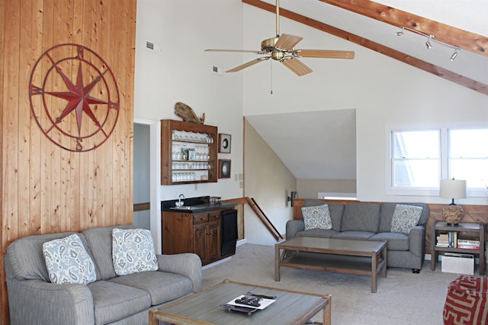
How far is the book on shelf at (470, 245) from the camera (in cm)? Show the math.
Edge pixels: (457, 243), (479, 245)
Physical size ≈ 31.4 cm
Size in the image = sqrt((479 - 457)^2 + (245 - 243)^2) = 22 px
Focal length ≈ 420 px
Depth = focal length * physical size / size in the image = 420 * 31.4 / 22 = 599.5 cm
